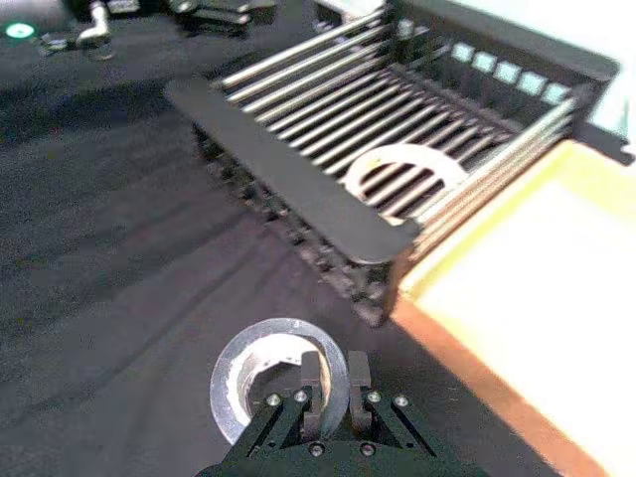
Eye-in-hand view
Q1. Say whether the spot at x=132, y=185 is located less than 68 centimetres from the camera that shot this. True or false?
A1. true

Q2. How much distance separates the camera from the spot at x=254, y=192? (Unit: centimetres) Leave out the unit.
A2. 31.1

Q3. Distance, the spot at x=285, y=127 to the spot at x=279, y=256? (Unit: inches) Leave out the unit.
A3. 5.8

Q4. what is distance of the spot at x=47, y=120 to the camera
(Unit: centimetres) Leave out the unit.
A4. 41.0

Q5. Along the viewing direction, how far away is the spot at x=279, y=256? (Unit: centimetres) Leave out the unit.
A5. 29.5

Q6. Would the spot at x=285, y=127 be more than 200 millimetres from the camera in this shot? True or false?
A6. true

